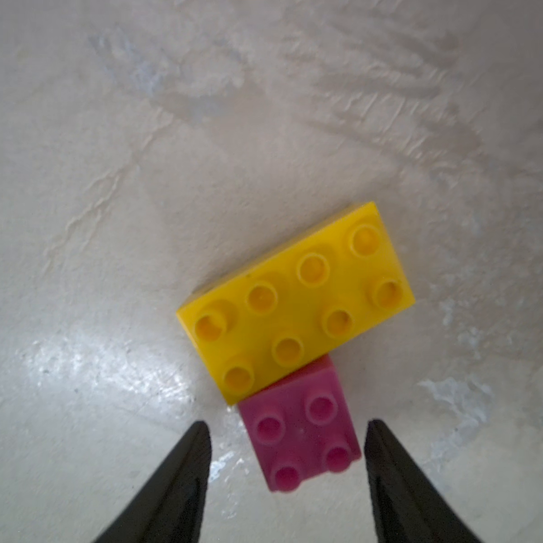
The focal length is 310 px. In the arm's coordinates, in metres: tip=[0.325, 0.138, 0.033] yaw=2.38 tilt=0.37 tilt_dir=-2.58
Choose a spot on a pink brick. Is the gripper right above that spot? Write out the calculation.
Pink brick: at (301, 436)
Where the gripper would land: (289, 442)
Gap right in the picture ≈ 0.004 m
Gap up in the picture ≈ 0.002 m
Picture right, in the arm's axes = (cos(yaw), sin(yaw)) = (cos(2.38), sin(2.38)) = (-0.724, 0.690)
Picture up, in the arm's axes = (-sin(yaw), cos(yaw)) = (-0.690, -0.724)
Move = gap right * picture right + gap up * picture up = 0.004 * (-0.724, 0.690) + 0.002 * (-0.690, -0.724) = (-0.004, 0.001) m
Target = tip + move = (0.325, 0.138) + (-0.004, 0.001) = (0.321, 0.139) m
Distance to move = sqrt((-0.004)^2 + 0.001^2) = 0.004 m
Lined up (within 0.02 m)? 0.004 < 0.02, so yes
